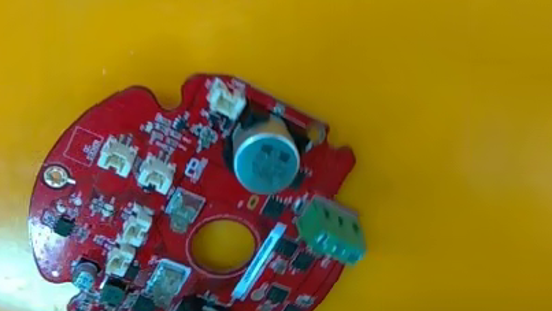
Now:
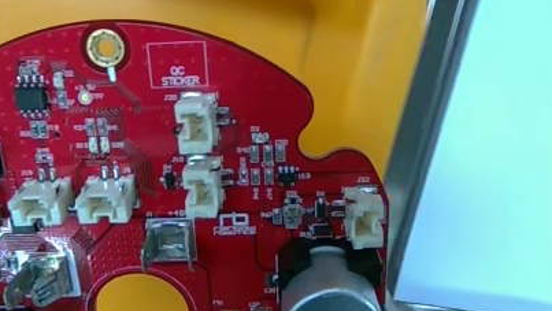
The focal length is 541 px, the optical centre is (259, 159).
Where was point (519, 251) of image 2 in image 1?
out of view
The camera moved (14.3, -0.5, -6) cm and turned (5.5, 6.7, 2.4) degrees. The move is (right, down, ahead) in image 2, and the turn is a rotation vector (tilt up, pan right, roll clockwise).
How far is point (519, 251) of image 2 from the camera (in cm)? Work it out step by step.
Match in image 1: out of view, so can't triangulate
Estimated depth ≈ 24.2 cm
